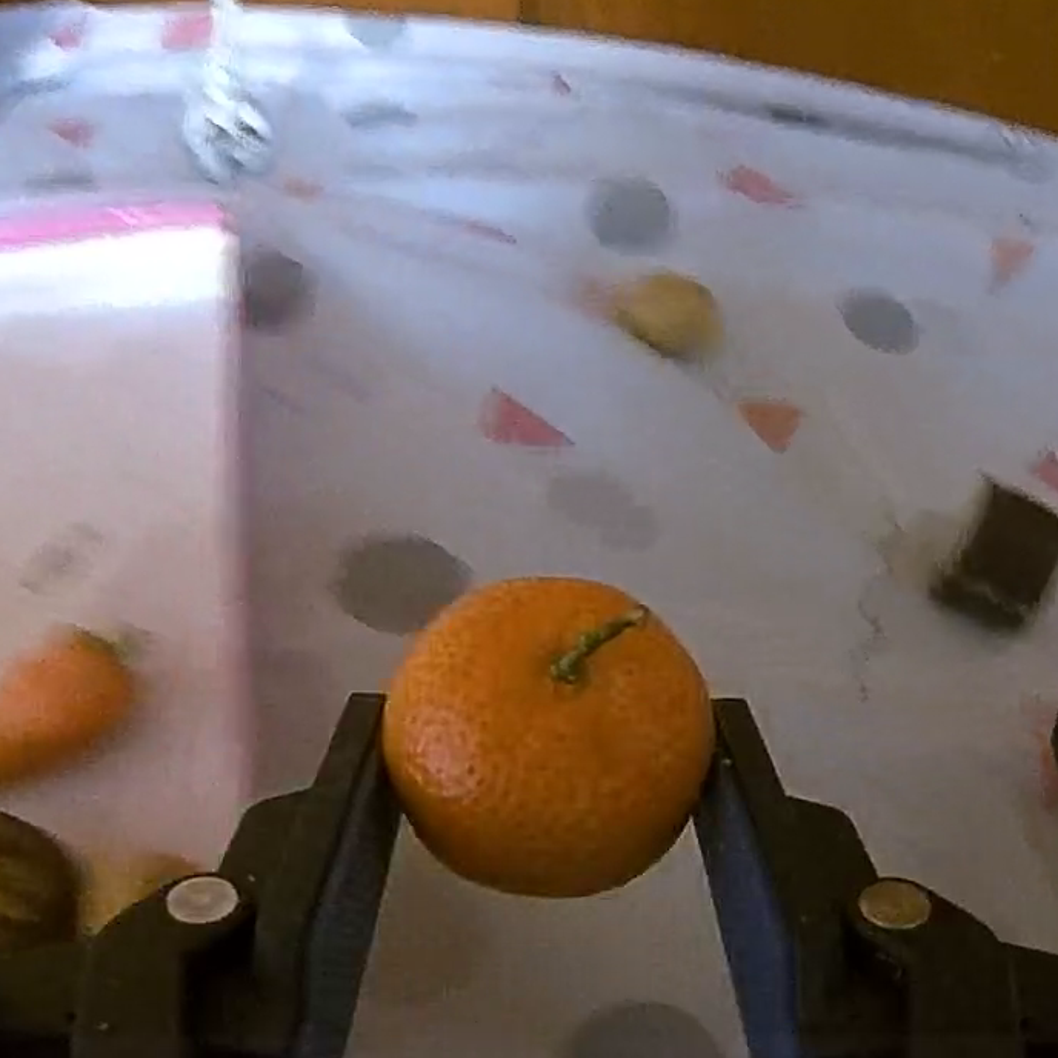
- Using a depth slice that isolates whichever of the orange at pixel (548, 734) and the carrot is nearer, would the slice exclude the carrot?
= yes
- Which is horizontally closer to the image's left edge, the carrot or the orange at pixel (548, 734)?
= the carrot
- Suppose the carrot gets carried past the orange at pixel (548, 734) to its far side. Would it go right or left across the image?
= right
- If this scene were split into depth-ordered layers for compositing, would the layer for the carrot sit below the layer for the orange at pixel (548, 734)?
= yes
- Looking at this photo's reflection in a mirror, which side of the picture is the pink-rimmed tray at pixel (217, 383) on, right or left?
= right
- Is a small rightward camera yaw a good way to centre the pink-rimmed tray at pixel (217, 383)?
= no
